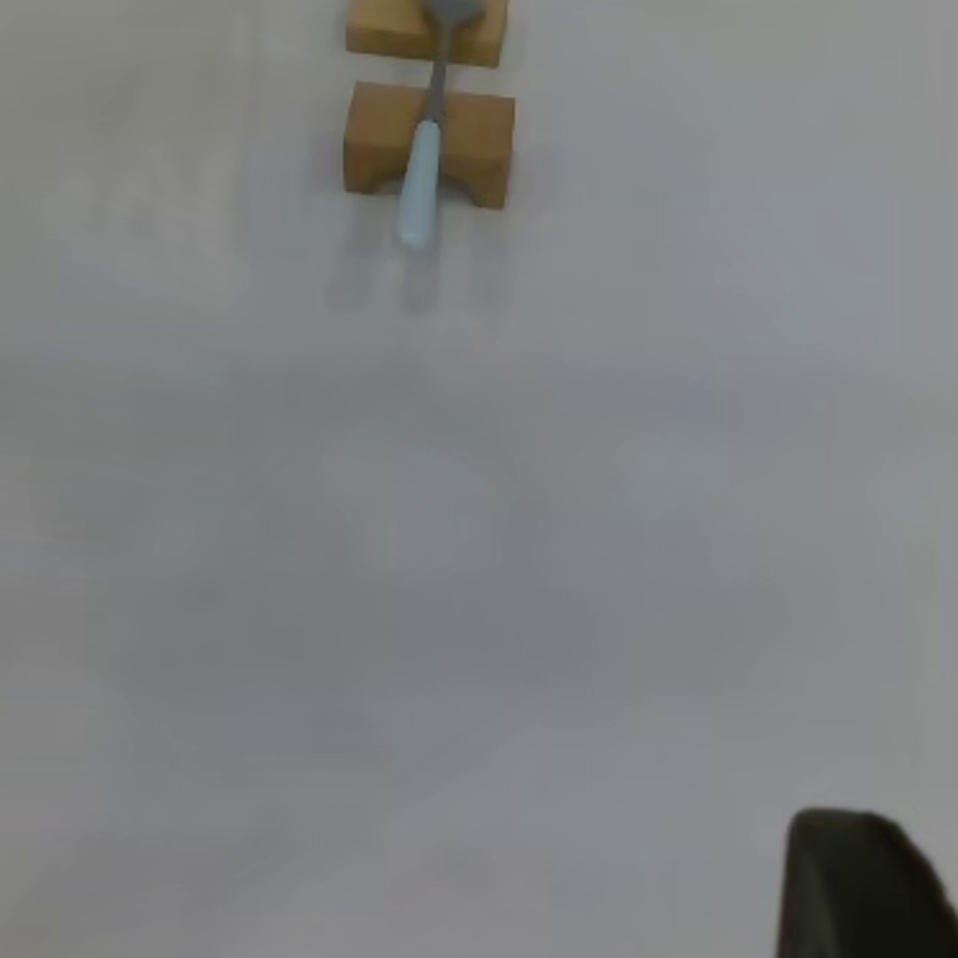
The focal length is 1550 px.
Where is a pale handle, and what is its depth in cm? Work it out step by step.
Pixel: (418, 198)
Edge pixels: (413, 252), (426, 122)
Span in pixels = √((426 - 413)² + (252 - 122)²) = 131 px
Actual span ≈ 5.0 cm
Depth = focal length × actual span / span in pixels = 1550 × 5.0 / 131 = 59.2 cm
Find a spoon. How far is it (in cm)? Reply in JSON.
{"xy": [452, 3], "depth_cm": 62.3}
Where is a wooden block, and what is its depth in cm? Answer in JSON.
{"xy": [390, 24], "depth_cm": 61.9}
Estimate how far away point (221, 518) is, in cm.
52.4
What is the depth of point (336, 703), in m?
0.492
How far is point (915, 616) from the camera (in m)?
0.509
